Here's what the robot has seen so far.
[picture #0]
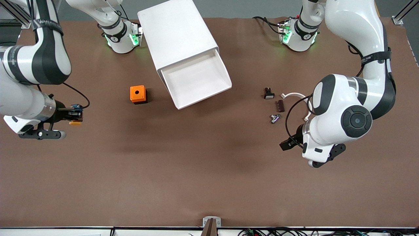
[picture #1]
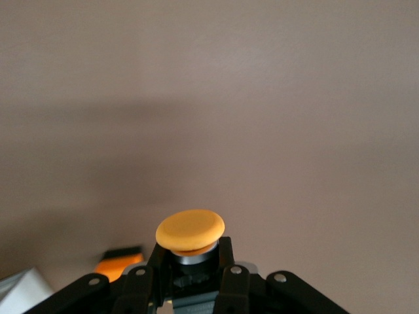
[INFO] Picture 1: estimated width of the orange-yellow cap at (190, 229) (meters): 0.037
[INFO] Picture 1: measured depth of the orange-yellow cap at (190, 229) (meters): 0.139
